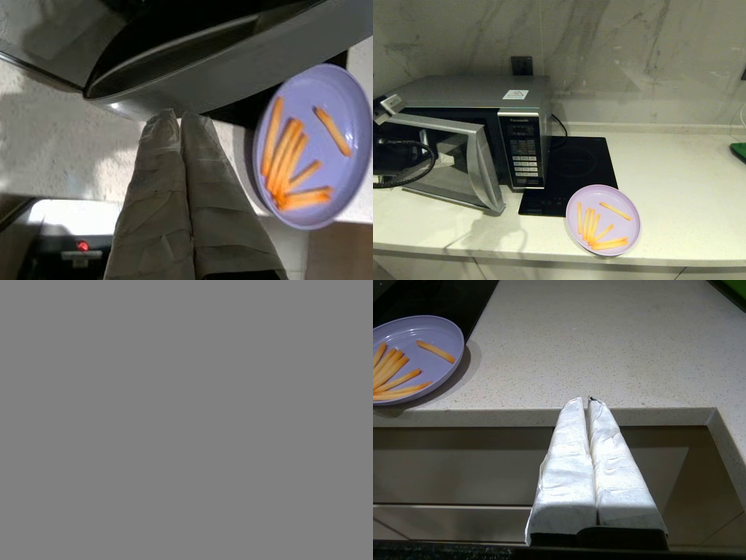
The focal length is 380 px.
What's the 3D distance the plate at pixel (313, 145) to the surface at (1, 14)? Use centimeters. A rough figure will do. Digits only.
39

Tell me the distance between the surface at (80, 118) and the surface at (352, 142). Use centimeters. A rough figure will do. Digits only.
37

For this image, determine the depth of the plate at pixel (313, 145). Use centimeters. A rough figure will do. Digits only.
51

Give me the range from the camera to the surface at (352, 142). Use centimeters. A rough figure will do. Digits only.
54

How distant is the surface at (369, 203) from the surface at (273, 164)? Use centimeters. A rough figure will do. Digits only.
22

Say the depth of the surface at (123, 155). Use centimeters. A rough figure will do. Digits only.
37

